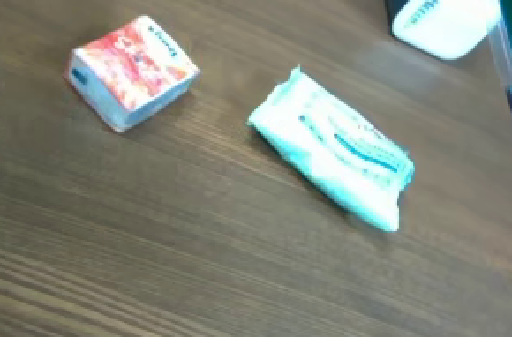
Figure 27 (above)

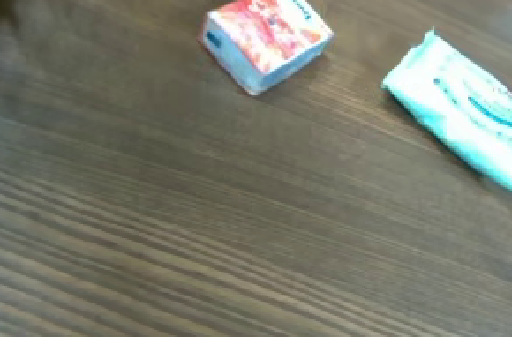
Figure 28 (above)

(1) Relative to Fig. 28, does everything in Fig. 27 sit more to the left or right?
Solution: left
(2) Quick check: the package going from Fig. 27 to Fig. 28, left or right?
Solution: right
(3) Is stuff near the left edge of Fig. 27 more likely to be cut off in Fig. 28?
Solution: no
